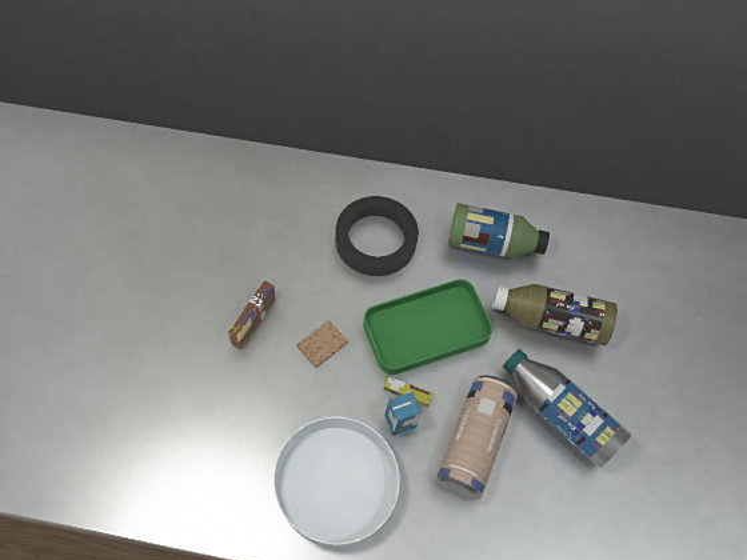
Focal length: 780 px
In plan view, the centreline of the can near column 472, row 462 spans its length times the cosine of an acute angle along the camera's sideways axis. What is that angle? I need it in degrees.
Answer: 67 degrees
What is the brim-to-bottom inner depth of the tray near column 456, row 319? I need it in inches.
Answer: 0.7 inches
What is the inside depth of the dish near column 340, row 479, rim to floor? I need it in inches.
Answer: 1.3 inches
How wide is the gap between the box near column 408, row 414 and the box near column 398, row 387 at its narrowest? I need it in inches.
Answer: 0.4 inches
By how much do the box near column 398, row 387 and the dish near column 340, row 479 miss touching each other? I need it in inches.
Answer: 2.4 inches
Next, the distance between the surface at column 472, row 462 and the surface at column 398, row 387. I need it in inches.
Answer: 5.1 inches
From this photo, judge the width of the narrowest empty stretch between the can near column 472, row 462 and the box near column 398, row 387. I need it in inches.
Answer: 1.5 inches
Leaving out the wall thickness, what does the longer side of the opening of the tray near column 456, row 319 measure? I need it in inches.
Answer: 5.6 inches
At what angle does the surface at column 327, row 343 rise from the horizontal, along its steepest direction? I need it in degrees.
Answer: 0 degrees
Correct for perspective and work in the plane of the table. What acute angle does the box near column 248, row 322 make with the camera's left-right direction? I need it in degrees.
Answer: 61 degrees
